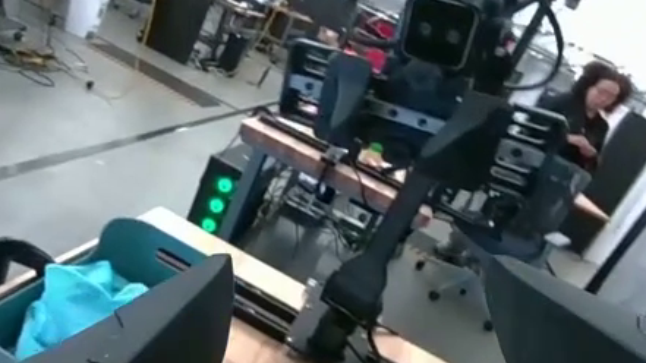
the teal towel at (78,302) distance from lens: 49.3 cm.
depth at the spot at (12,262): 62.4 cm.
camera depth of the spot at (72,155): 281.4 cm.
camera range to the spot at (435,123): 30.7 cm.
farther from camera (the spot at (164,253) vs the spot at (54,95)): The spot at (54,95).
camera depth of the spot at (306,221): 284.5 cm.
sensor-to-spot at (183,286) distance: 8.4 cm.
